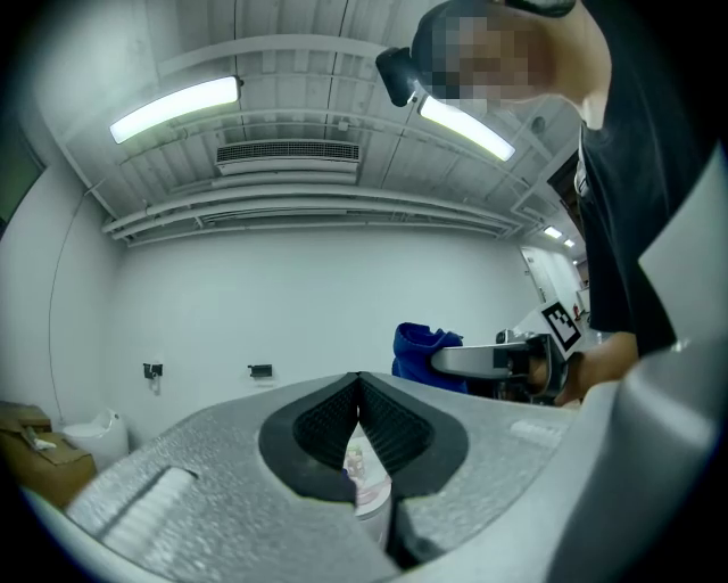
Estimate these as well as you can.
<question>Please report the distance between the lens and the spot at pixel column 314, row 268. Round it.</question>
<answer>169cm.</answer>
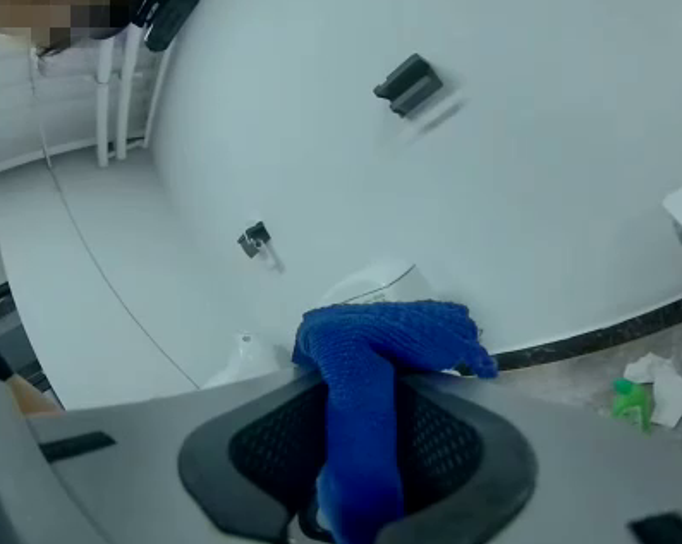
<question>Please report the distance between the lens and the spot at pixel column 330, row 54. Round it.</question>
<answer>76cm.</answer>
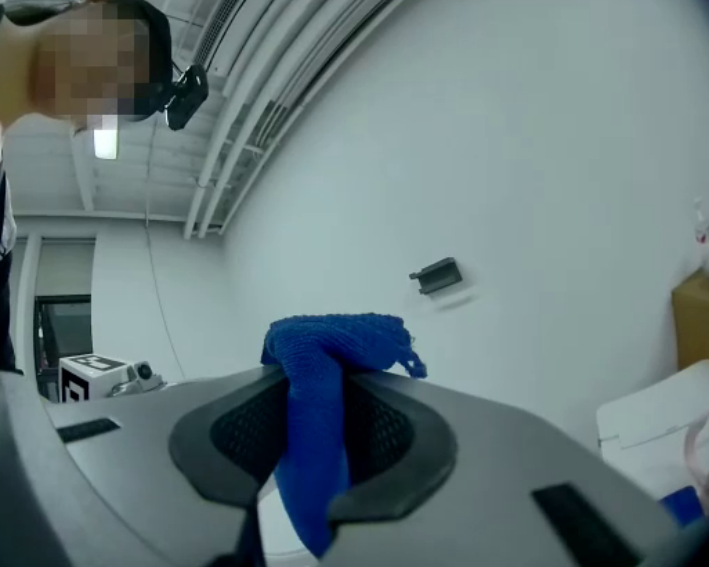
<question>Please report the distance between the lens and the dark bracket @ column 436, row 277. Round it.</question>
<answer>82cm.</answer>
